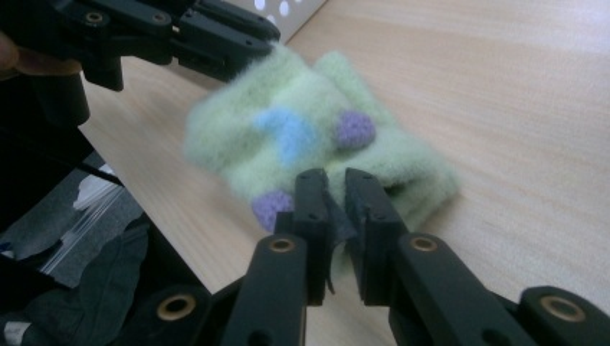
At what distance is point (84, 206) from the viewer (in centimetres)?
127.9

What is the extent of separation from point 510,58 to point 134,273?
31.3 centimetres

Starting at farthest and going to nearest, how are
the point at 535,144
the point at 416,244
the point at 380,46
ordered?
the point at 380,46, the point at 535,144, the point at 416,244

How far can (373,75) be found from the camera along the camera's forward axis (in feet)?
0.60

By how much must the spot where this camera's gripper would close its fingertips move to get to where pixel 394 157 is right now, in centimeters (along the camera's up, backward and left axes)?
(1.1, 1.5, -1.9)

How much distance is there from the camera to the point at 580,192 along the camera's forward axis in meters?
0.11

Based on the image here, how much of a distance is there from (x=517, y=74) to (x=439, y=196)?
8.1cm

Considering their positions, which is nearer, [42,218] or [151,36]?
[151,36]

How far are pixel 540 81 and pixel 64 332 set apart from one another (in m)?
0.39

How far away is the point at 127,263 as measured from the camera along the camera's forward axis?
28.4 cm

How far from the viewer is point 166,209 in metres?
0.19

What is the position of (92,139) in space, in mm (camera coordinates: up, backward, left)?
(30, -273, 186)

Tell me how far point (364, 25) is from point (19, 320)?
0.40 meters

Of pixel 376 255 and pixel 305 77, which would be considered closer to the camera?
pixel 376 255

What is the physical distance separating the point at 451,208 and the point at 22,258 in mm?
1723

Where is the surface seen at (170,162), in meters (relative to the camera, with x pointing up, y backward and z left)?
(0.007, -0.215, 0.092)

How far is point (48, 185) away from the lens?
134.9 centimetres

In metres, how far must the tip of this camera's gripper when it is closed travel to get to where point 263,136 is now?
0.04

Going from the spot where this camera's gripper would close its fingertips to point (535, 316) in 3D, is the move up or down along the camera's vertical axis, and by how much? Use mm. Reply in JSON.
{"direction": "down", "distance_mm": 16}

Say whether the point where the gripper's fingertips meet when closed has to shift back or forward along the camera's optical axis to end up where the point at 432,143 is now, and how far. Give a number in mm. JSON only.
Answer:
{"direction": "forward", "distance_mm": 34}

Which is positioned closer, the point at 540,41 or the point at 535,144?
the point at 535,144

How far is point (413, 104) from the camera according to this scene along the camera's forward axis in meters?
0.16

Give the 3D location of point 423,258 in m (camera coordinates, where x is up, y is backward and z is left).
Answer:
(-0.017, -0.063, -0.024)

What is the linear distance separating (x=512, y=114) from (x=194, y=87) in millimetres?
219

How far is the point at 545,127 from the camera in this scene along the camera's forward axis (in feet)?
0.43

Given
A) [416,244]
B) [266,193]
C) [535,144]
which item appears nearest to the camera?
[416,244]

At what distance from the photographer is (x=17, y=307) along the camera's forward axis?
1.135 ft
